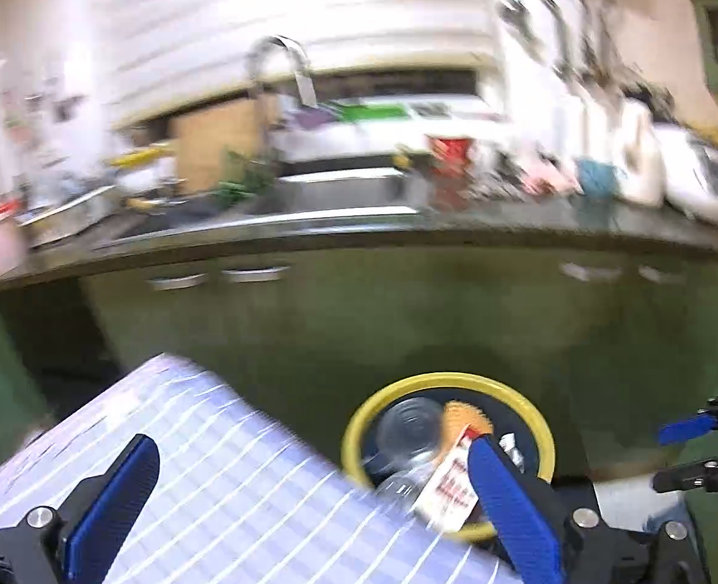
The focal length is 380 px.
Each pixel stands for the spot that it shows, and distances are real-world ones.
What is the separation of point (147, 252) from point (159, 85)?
0.850 meters

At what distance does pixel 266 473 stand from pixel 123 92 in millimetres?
1492

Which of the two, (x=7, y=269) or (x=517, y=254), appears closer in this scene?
(x=517, y=254)

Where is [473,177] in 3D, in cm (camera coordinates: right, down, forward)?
(25.2, -25.2, 76.9)

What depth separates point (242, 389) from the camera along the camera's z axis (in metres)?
0.837

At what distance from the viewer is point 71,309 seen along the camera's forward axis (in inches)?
31.23

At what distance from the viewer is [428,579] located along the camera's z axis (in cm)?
20.0

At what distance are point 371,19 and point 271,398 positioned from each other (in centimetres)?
113.7

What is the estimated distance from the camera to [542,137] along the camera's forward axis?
0.960m

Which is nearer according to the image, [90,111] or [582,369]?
[582,369]

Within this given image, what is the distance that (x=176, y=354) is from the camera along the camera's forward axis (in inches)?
31.99

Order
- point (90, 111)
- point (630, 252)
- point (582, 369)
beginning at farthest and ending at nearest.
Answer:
point (90, 111)
point (582, 369)
point (630, 252)

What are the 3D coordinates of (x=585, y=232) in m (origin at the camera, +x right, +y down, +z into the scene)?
(0.389, -0.111, 0.557)

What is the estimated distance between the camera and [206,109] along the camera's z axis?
1.130m

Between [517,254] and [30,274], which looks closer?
[517,254]

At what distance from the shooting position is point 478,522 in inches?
11.82

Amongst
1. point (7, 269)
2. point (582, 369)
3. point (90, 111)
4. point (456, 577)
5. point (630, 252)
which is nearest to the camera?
point (456, 577)

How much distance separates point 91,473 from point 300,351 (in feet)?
1.661

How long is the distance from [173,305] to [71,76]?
1.209 metres

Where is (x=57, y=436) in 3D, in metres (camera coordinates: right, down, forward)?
(-0.332, 0.153, 0.293)

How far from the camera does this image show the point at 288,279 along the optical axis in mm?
677

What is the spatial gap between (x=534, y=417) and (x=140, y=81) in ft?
5.061

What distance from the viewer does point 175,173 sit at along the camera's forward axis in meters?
1.113
